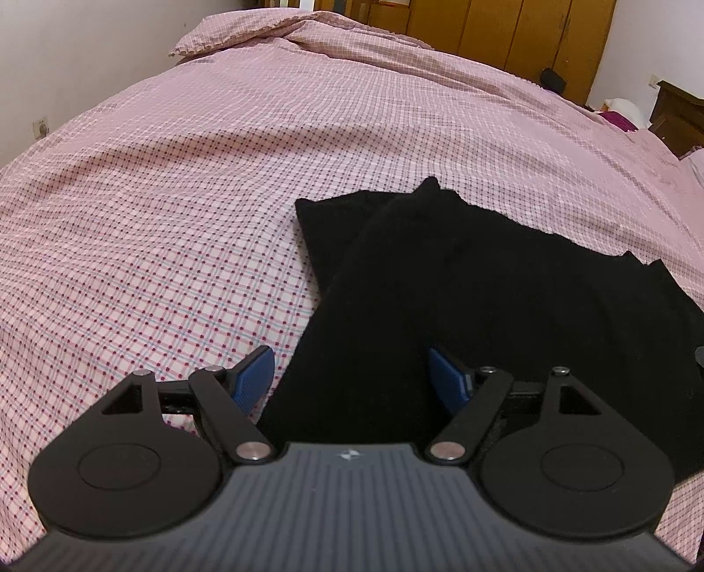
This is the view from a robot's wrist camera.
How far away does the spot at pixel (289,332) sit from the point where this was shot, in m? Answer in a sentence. Seen from the camera, the spot at pixel (289,332) lies at a depth of 0.168m.
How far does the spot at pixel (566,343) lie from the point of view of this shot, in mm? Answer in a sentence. The camera is separated from the spot at pixel (566,343) by 175mm.
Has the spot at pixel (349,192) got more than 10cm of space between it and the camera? yes
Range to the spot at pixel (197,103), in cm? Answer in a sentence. In this image, the depth of the spot at pixel (197,103) is roughly 37.5cm.
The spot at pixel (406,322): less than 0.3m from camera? yes
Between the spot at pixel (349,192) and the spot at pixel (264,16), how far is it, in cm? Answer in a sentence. A straight line from the spot at pixel (264,16) to the spot at pixel (349,192) would be 84.4cm long.
